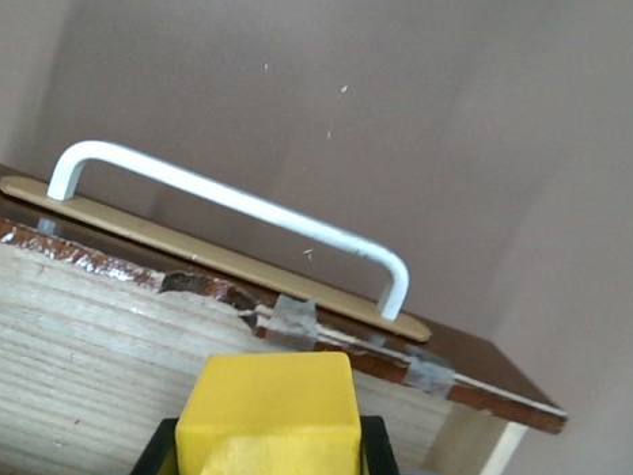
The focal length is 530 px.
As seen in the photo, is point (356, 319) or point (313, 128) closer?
point (356, 319)

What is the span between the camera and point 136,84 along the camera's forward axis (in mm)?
354

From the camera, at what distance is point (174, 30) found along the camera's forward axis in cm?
34.7

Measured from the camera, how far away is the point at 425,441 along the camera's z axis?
30.3 cm

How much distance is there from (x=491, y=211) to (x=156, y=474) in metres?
0.33

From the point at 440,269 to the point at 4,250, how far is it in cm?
29.3

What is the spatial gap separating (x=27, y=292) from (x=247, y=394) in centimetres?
17.0

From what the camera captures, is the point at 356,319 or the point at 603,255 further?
the point at 603,255

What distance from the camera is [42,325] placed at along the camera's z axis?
26.6cm

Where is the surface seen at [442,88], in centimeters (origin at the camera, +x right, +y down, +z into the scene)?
(8.8, -10.4, 37.1)

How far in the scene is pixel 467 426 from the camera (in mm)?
278

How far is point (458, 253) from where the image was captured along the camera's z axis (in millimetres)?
405

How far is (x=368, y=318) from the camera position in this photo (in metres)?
0.24

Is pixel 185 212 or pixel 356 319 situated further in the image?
pixel 185 212

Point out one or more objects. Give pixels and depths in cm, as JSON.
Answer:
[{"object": "handle", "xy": [228, 201], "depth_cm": 23.2}, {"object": "pale tray", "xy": [45, 357], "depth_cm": 27.0}, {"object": "block", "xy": [269, 458], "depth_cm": 13.3}]

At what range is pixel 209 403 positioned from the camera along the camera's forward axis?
143 millimetres

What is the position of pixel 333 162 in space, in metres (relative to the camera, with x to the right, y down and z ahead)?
(0.012, -0.054, 0.379)

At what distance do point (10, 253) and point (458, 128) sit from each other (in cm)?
29.4
